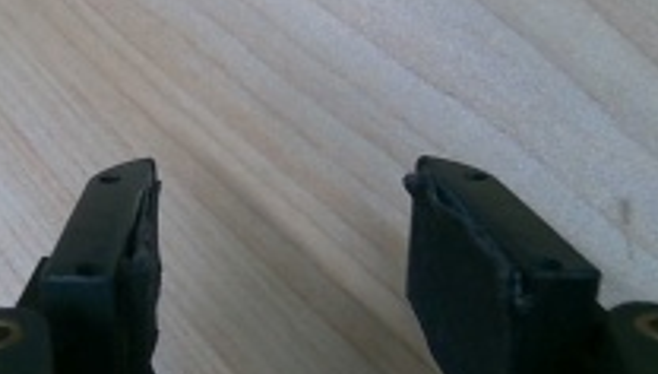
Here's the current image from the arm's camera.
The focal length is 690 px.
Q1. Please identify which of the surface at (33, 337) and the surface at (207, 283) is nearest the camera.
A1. the surface at (33, 337)

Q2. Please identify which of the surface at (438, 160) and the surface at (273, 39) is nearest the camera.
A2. the surface at (438, 160)

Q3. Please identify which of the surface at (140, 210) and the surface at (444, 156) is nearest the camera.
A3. the surface at (140, 210)

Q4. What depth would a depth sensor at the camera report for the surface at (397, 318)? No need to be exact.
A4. about 118 millimeters

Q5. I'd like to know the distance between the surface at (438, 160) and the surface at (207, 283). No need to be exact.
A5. about 47 millimeters

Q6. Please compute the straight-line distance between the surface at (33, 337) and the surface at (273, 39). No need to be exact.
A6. about 82 millimeters

